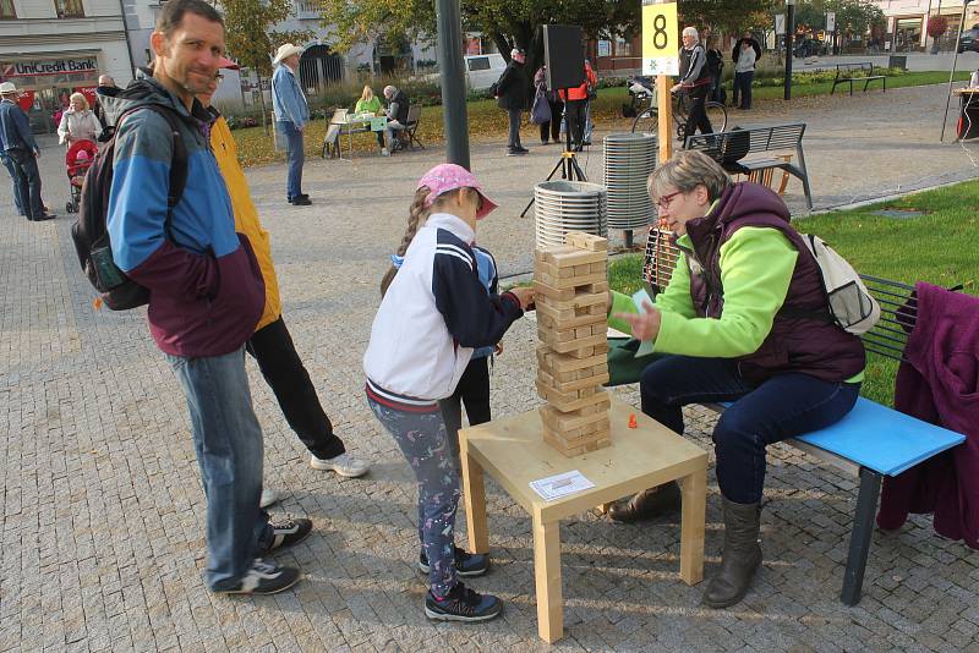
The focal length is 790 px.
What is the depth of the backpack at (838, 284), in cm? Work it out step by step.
Edge pixels: (803, 233), (869, 331)
Real size: about 43.5 cm
Size in the image = sqrt((869 - 803)^2 + (331 - 233)^2) = 118 px
Depth = focal length * real size / size in the image = 790 * 43.5 / 118 = 291.2 cm
